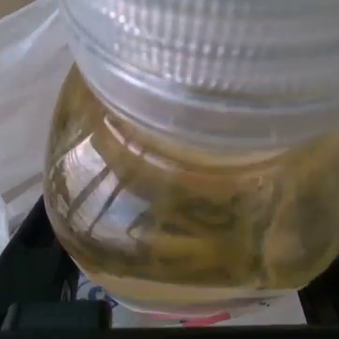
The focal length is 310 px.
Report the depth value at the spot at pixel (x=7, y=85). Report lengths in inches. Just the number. 7.1
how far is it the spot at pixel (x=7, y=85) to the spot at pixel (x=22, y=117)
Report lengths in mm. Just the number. 22
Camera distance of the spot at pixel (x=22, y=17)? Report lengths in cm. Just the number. 17.9
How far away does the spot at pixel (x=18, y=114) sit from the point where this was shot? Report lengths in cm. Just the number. 19.0
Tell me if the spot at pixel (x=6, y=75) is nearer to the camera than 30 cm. Yes
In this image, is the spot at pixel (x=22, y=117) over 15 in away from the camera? No
